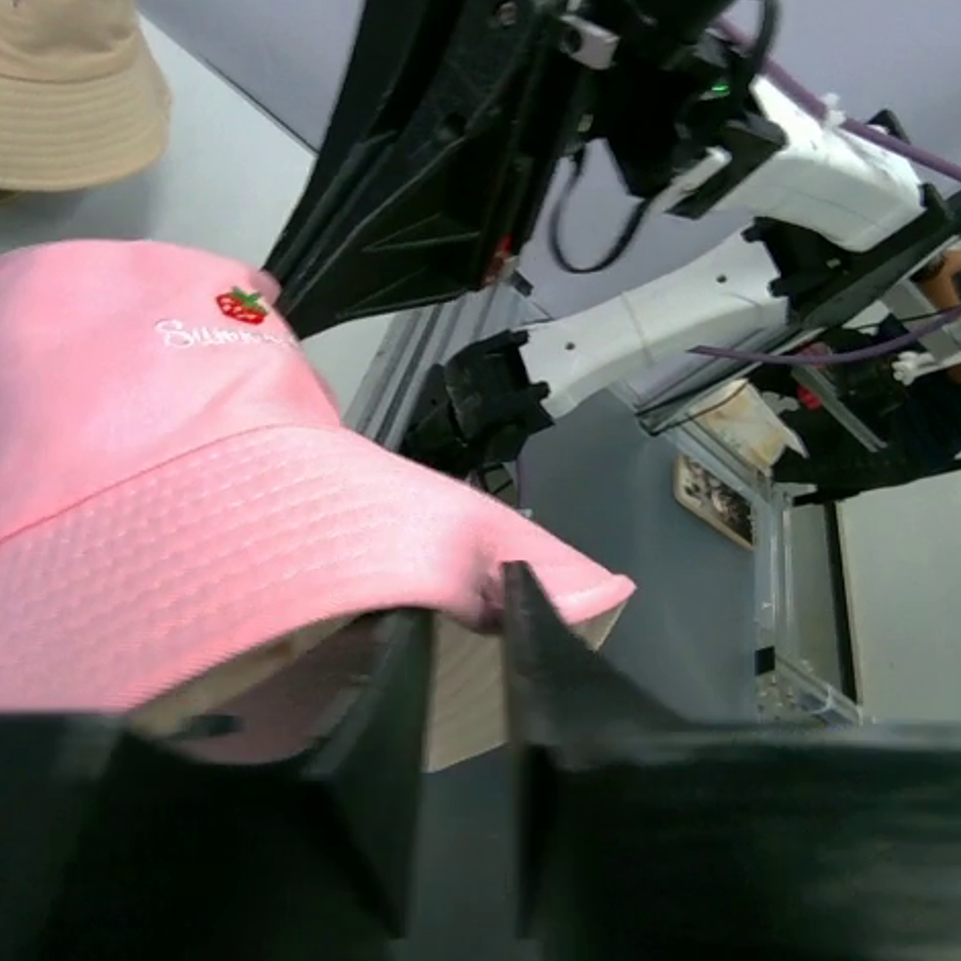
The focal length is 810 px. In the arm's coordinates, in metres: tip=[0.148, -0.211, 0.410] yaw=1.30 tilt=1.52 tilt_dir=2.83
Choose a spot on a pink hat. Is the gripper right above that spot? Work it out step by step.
Pink hat: at (115, 491)
Spot straight below the gripper: (471, 571)
Gap right in the image ~ -0.059 m
Gap up in the image ~ 0.011 m
Image right, in the arm's axes = (cos(yaw), sin(yaw)) = (cos(1.30), sin(1.30)) = (0.267, 0.964)
Image up, in the arm's axes = (-sin(yaw), cos(yaw)) = (-0.964, 0.267)
Move = gap right * image right + gap up * image up = -0.059 * (0.267, 0.964) + 0.011 * (-0.964, 0.267) = (-0.026, -0.054) m
Target = tip + move = (0.148, -0.211) + (-0.026, -0.054) = (0.122, -0.265) m
Length of the move = sqrt((-0.026)**2 + (-0.054)**2) = 0.060 m
Lined up (within 0.02 m)? 0.060 >= 0.02, so no
